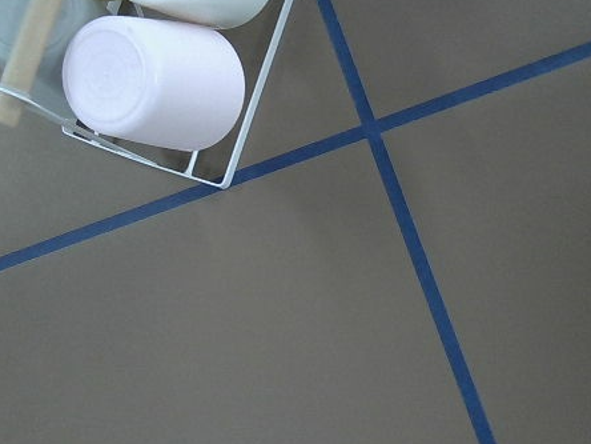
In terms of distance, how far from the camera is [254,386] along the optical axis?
0.431 m

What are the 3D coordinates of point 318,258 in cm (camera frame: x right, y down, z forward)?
(1.6, 2.5, 43.1)

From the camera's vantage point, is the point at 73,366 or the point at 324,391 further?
the point at 73,366

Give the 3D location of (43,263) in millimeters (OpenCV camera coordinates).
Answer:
(-190, 31, 463)

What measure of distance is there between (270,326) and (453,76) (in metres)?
0.213

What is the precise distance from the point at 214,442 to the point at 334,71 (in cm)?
27.2

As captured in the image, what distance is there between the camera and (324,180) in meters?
0.435

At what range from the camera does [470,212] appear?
1.370 feet

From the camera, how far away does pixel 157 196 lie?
1.487ft

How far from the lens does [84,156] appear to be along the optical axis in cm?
46.5

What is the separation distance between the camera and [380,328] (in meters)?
0.421

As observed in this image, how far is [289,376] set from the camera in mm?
427

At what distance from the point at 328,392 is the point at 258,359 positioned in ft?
0.171

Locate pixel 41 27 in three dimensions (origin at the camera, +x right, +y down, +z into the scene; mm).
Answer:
(-121, -93, 288)

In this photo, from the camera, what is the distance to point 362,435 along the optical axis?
1.368 ft

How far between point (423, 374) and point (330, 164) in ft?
0.503

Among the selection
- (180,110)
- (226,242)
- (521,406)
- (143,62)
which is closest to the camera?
(143,62)

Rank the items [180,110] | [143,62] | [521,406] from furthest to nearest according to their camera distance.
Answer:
[521,406]
[180,110]
[143,62]

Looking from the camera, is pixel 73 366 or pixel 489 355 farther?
pixel 73 366

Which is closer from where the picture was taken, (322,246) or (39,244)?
(322,246)

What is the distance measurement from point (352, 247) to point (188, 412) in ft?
0.533

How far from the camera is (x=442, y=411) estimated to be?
0.411 meters

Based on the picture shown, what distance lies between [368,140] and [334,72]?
0.181ft
